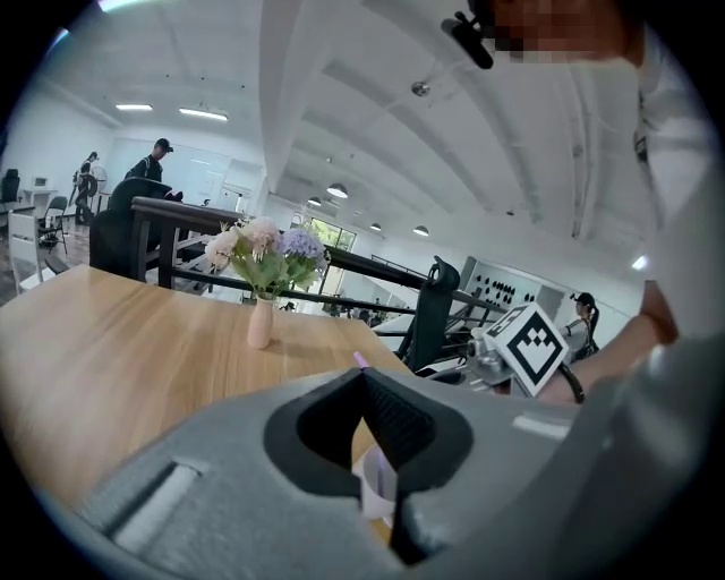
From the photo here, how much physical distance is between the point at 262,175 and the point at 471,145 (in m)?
5.05

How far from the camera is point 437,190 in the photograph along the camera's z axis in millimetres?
4665

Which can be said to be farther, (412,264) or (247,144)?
(412,264)

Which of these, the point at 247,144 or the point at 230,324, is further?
the point at 247,144

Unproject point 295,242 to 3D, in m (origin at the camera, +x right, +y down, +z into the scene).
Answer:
(-0.116, -0.077, 0.280)

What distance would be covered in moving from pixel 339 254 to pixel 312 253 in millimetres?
434

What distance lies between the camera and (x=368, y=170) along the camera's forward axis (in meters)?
4.56

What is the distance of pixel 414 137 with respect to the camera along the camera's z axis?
285.9 cm

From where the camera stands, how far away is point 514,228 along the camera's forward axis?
14.047 ft

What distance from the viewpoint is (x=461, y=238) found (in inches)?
214.25

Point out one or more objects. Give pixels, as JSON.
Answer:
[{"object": "cup", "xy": [380, 480]}]

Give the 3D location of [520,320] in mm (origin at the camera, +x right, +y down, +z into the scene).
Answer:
(161, 33, 136)

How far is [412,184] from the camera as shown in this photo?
15.025 feet

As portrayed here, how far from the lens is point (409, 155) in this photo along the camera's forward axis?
3529 mm

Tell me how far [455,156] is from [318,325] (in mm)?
4567

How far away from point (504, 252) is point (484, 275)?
1.62m

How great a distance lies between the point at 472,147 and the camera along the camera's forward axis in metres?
2.51

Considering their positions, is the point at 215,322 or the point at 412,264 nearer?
the point at 215,322
